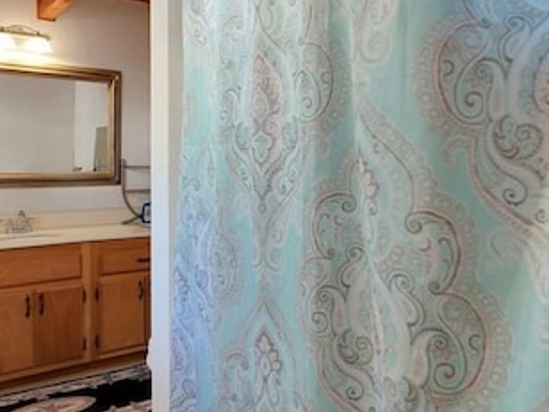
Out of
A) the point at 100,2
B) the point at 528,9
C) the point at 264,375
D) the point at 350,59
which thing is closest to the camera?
the point at 528,9

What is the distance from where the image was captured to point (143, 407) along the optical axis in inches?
103

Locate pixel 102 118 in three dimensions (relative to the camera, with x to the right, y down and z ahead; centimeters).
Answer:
(-126, -65, 343)

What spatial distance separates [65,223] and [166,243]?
2.02 m

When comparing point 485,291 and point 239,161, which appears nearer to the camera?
point 485,291

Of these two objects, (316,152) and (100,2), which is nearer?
(316,152)

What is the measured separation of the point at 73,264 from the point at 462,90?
8.58ft

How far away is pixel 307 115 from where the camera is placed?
0.94 metres

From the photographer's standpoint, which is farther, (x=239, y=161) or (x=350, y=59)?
(x=239, y=161)

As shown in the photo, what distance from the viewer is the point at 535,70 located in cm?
69

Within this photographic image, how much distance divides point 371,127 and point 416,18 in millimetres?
180

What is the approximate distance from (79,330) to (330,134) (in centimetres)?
250

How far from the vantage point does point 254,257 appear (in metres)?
1.10

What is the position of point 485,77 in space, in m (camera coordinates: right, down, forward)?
(0.30, -0.19, 0.72)

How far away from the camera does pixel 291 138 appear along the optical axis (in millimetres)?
992

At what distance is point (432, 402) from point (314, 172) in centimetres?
42

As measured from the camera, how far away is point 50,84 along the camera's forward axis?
3186 mm

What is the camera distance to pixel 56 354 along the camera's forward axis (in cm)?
281

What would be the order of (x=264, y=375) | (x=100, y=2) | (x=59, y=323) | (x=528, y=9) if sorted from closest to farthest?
(x=528, y=9) → (x=264, y=375) → (x=59, y=323) → (x=100, y=2)

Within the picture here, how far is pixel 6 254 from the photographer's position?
260cm

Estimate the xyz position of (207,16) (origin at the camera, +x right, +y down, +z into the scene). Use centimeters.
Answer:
(-18, -51, 126)

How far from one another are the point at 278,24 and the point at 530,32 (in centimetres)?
49

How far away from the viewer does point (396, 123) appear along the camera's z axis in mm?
785
